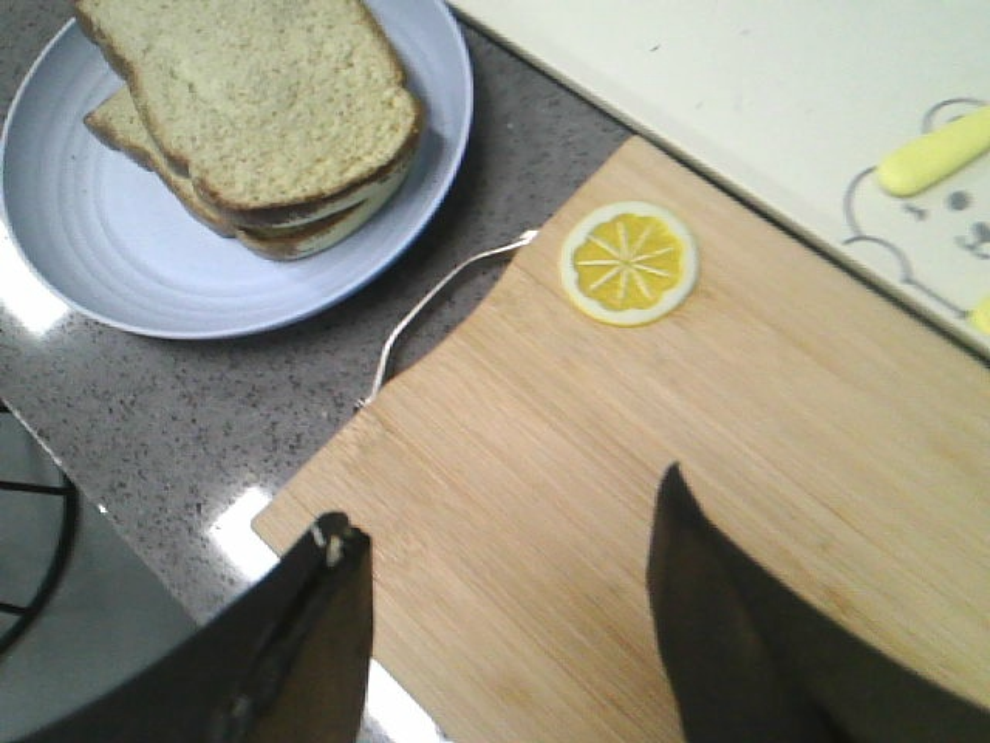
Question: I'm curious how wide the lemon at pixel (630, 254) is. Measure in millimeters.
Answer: 59

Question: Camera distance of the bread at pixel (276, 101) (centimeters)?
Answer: 32.7

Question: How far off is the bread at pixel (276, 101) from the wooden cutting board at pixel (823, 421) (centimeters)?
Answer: 26.0

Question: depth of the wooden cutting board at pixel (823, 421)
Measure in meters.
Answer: 0.297

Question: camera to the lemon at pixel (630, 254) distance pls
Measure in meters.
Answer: 0.325

